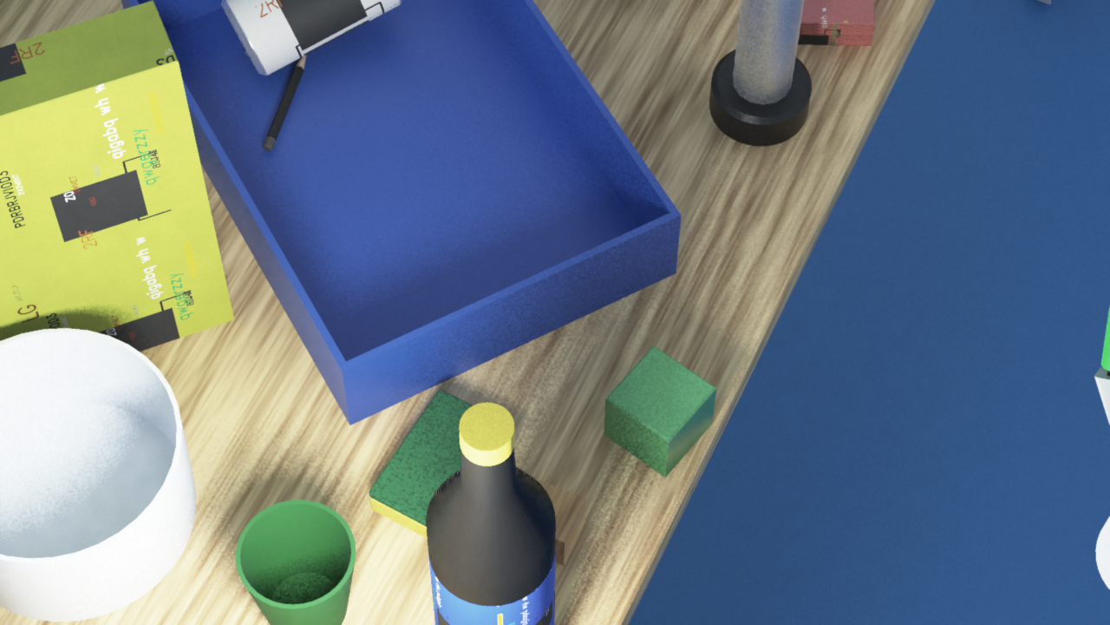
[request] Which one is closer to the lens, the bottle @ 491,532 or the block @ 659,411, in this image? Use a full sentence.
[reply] In this photo, of the bottle @ 491,532 and the block @ 659,411, the one closer to the camera is the bottle.
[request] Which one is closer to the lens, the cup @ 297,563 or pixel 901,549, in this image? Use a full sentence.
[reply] In this photo, of the cup @ 297,563 and pixel 901,549, the one closer to the camera is the cup @ 297,563.
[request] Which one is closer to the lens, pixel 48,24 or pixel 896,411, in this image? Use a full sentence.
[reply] In this photo, of pixel 48,24 and pixel 896,411, the one closer to the camera is pixel 48,24.
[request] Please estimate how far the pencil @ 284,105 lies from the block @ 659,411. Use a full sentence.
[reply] distance from the pencil @ 284,105 to the block @ 659,411 is roughly 39 centimetres
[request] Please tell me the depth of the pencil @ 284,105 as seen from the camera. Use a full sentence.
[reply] From the viewpoint of this photo, the pencil @ 284,105 is 173 centimetres away.
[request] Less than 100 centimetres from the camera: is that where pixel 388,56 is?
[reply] No
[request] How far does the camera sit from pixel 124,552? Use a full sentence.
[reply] From the lens, pixel 124,552 is about 147 centimetres away.
